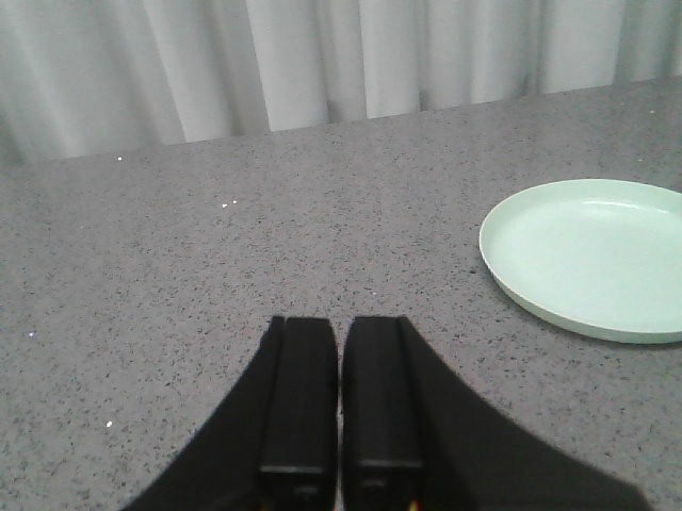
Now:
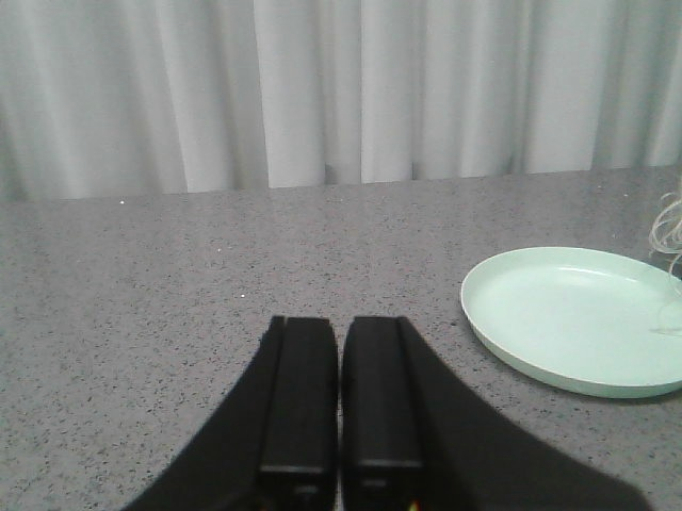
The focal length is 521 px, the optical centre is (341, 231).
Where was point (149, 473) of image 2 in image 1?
[174, 449]
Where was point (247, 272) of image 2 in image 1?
[255, 227]
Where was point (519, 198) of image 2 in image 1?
[536, 124]
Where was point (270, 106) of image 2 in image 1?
[263, 43]
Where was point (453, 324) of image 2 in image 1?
[472, 272]
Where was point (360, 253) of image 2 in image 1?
[371, 199]
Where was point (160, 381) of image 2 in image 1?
[176, 352]
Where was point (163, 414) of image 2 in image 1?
[182, 387]
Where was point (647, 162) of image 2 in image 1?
[673, 71]
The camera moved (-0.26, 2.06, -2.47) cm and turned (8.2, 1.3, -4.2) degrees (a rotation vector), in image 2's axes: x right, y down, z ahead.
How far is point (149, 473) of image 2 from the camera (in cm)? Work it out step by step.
In image 1: (174, 449)
Lens distortion: small
With the camera's turn undone = (174, 449) rotated by (-8.2, -1.3, 4.2) degrees = (128, 530)
Shift in y = 530 - 473 = 57 px
Pixels from centre = 530 - 231 = 299 px
Depth = (focal length × move down - pixels from centre × move ahead) / shift = (521 × 2.06 - 299 × (-2.47)) / 57 = (1073.26 - (-738.53)) / 57 = 1811.79 / 57 = 31.8 cm
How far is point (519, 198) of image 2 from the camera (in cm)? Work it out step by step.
In image 1: (536, 124)
Lens distortion: small
With the camera's turn undone = (536, 124) rotated by (-8.2, -1.3, 4.2) degrees = (524, 214)
Shift in y = 214 - 198 = 16 px
Pixels from centre = 214 - 231 = -17 px
Depth = (focal length × move down - pixels from centre × move ahead) / shift = (521 × 2.06 - (-17) × (-2.47)) / 16 = (1073.26 - 41.99) / 16 = 1031.27 / 16 = 64.5 cm
